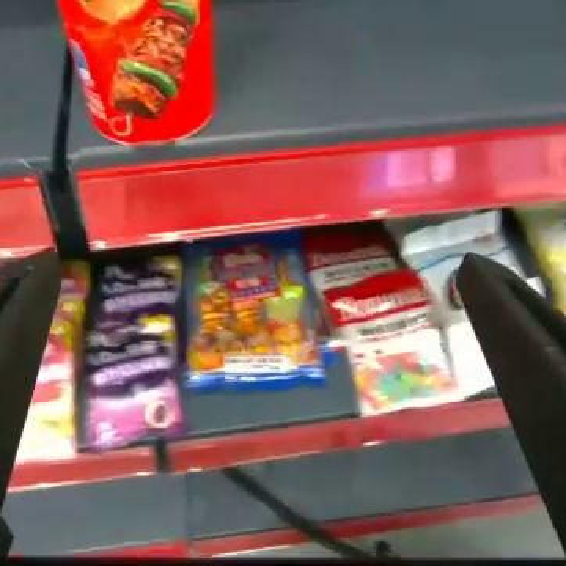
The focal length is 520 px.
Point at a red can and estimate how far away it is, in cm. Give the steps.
Location: (140, 63)
Edge pixels: (77, 72), (213, 72)
Span in the image = 213 - 77 = 136 px
True span ≈ 6.1 cm
Depth = focal length · true span / span in the image = 520 · 6.1 / 136 = 23.3 cm
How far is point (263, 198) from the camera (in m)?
0.253
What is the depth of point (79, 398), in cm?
58.2
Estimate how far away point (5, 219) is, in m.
0.248
